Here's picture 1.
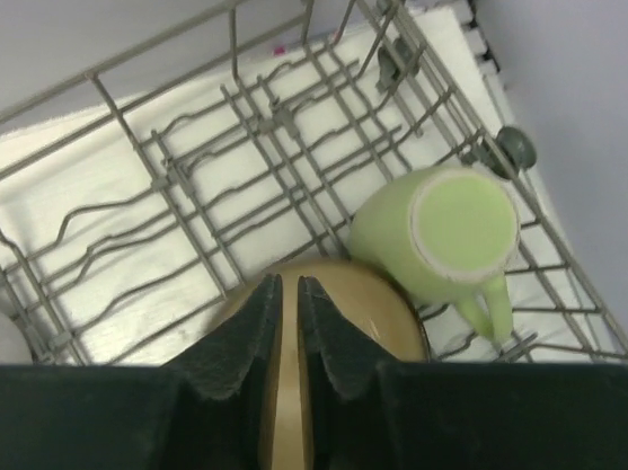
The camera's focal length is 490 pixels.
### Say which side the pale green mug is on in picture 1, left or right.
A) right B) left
A

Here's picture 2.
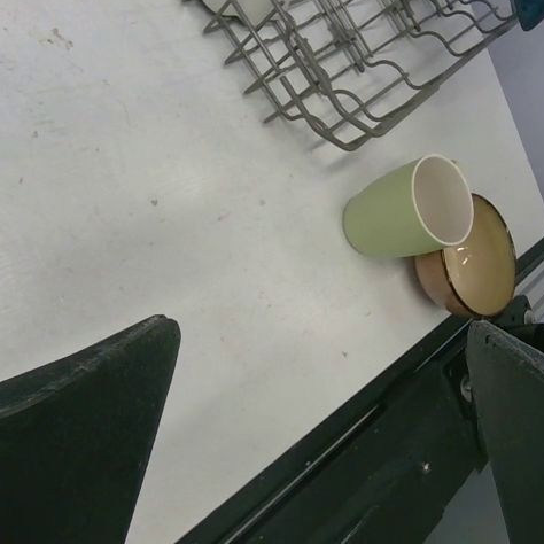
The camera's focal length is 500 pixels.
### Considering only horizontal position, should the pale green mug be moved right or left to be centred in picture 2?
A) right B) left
B

